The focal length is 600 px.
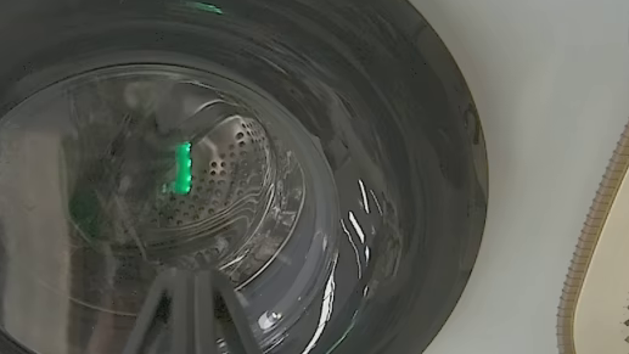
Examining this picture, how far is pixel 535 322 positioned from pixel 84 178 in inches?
15.80

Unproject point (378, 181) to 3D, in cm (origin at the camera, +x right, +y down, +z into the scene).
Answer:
(4.0, 0.3, 42.1)

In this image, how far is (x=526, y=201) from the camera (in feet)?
1.639

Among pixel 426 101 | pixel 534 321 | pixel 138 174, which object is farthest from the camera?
pixel 534 321

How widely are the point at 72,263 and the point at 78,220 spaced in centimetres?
4.0

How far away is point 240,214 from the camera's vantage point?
494mm

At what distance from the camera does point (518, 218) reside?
50.5cm

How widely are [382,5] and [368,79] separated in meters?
0.045

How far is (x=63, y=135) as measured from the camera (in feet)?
1.342

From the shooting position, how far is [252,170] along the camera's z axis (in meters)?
0.476

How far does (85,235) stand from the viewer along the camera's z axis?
18.13 inches

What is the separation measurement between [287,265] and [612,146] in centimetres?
25.4

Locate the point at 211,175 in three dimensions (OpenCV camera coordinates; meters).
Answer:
(-0.081, -0.001, 0.473)

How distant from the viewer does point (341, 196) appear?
0.442 meters

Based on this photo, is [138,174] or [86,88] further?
[138,174]

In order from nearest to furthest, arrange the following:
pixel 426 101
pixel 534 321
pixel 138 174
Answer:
pixel 426 101, pixel 138 174, pixel 534 321

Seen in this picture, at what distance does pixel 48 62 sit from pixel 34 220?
153 mm

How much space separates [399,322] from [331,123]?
0.176 m

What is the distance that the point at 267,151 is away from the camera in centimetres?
46.6

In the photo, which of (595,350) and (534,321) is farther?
(534,321)

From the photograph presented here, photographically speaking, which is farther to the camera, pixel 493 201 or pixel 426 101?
pixel 493 201

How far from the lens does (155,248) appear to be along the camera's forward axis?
0.489 meters

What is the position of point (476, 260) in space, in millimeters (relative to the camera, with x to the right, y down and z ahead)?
(124, 67, 516)
